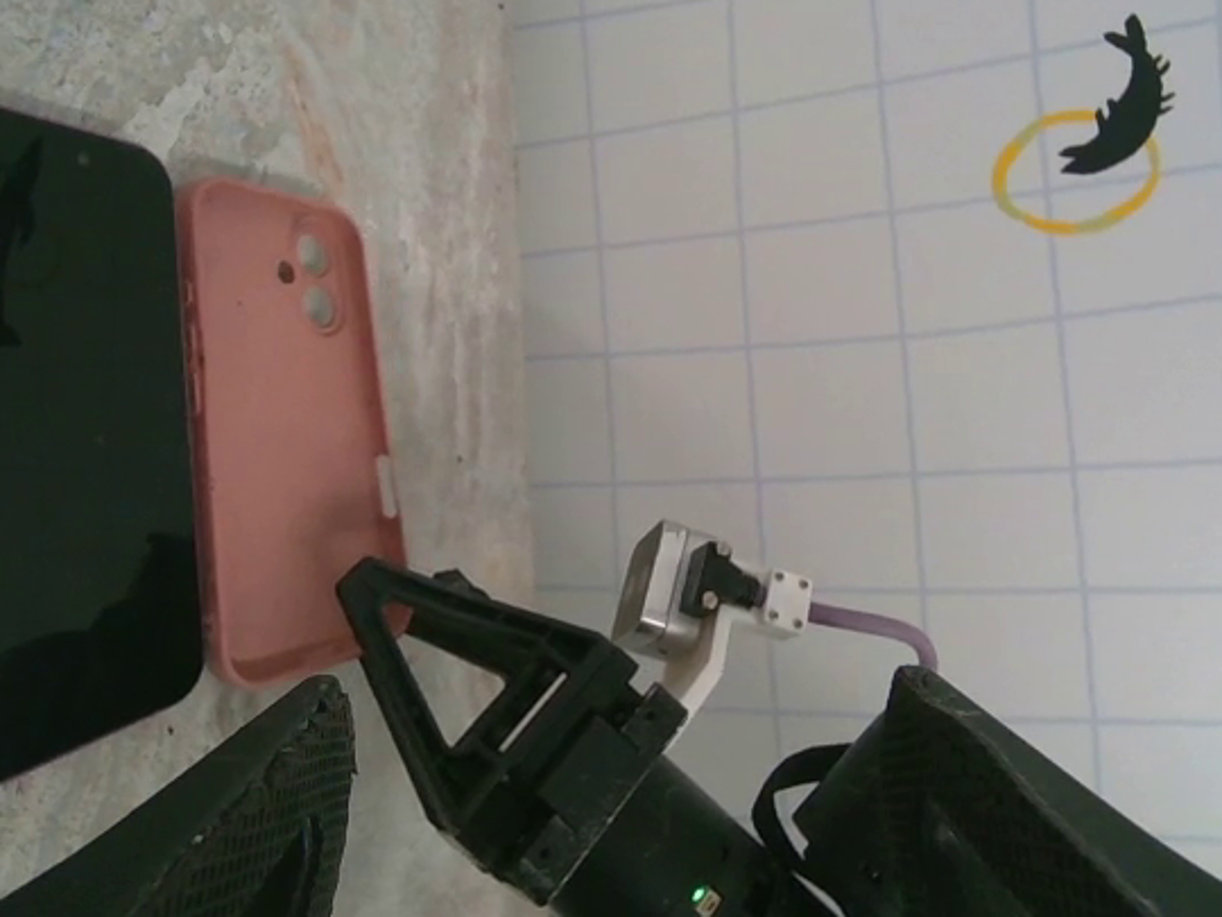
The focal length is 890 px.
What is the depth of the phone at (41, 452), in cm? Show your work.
Physical size ~ 14.4 cm
Endpoints: (19, 114), (61, 753)
Size in pixels = sqrt((61 - 19)**2 + (753 - 114)**2) = 640 px
Depth = focal length * physical size / size in pixels = 890 * 14.4 / 640 = 20.0 cm
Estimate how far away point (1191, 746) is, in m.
0.450
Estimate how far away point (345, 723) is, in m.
0.094
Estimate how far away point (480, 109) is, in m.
0.451
